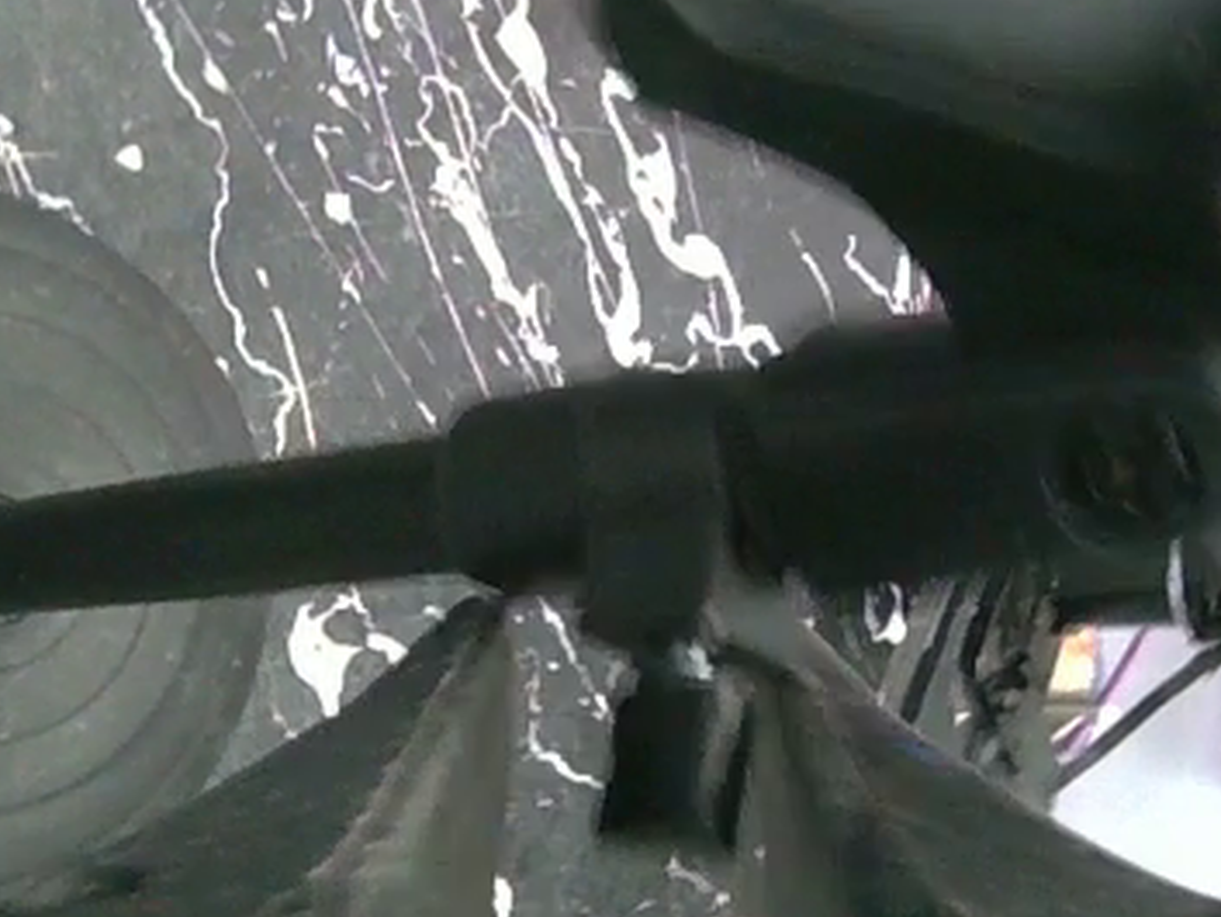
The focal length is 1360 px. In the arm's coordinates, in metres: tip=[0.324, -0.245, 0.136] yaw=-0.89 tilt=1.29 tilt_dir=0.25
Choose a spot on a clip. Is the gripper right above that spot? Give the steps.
Clip: at (1053, 147)
Going straight down, the gripper lands at: (73, 655)
Offset right in the image ≈ -0.045 m (as if seen from straight overhead; perspective puts the point's pixel right of the landing spot)
Offset up in the image ≈ 0.024 m
Image right, in the arm's axes = (cos(yaw), sin(yaw)) = (cos(-0.89), sin(-0.89)) = (0.629, -0.777)
Image up, in the arm's axes = (-sin(yaw), cos(yaw)) = (0.777, 0.629)
Move = offset right × image right + offset up × image up = -0.045 × (0.629, -0.777) + 0.024 × (0.777, 0.629) = (-0.010, 0.050) m
Goal = tip + move = (0.324, -0.245) + (-0.010, 0.050) = (0.314, -0.195) m
Length of the move = √((-0.010)² + 0.050²) = 0.051 m
Lined up (within 0.02 m)? 0.051 ≥ 0.02, so no
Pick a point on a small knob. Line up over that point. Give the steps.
Small knob: at (665, 749)
Going straight down, the gripper lands at: (73, 655)
Offset right in the image ≈ -0.026 m (as if seen from straight overhead; perspective puts the point's pixel right of the landing spot)
Offset up in the image ≈ -0.012 m
Image right, in the arm's axes = (cos(yaw), sin(yaw)) = (cos(-0.89), sin(-0.89)) = (0.629, -0.777)
Image up, in the arm's axes = (-sin(yaw), cos(yaw)) = (0.777, 0.629)
Move = offset right × image right + offset up × image up = -0.026 × (0.629, -0.777) + (-0.012) × (0.777, 0.629) = (-0.026, 0.013) m
Goal = tip + move = (0.324, -0.245) + (-0.026, 0.013) = (0.298, -0.232) m
Length of the move = √((-0.026)² + 0.013²) = 0.029 m
Lined up before moving (within 0.02 m)? 0.029 ≥ 0.02, so no
